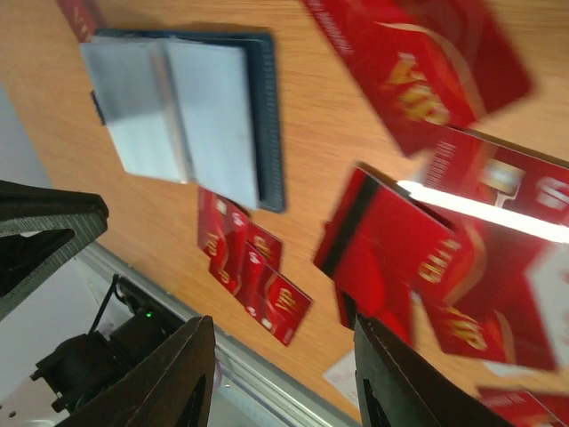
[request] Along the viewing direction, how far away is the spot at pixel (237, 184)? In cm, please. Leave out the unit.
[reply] 21.9
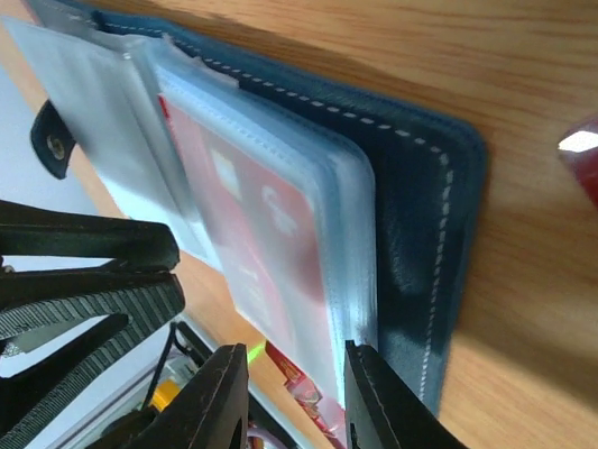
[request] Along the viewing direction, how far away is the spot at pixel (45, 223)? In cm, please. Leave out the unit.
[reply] 12.4
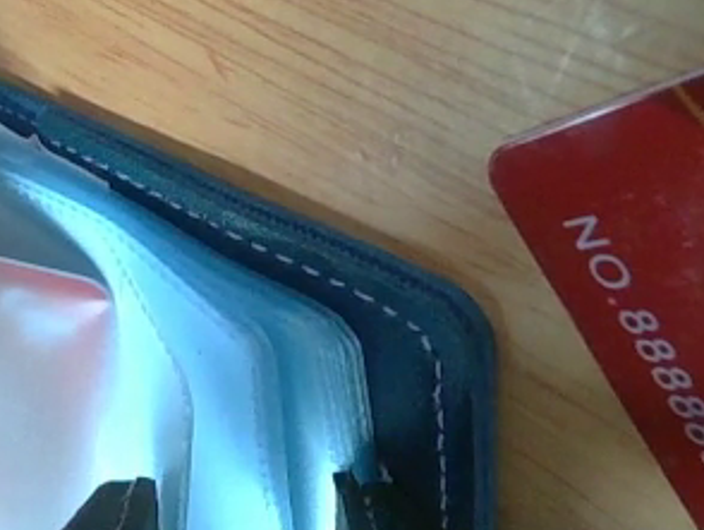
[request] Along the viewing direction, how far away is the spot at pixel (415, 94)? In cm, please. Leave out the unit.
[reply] 6.6
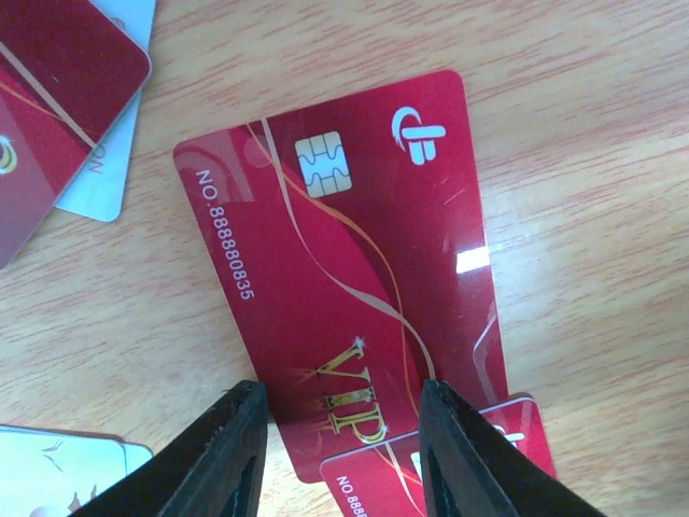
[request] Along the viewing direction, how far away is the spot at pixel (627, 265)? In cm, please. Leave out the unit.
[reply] 8.6
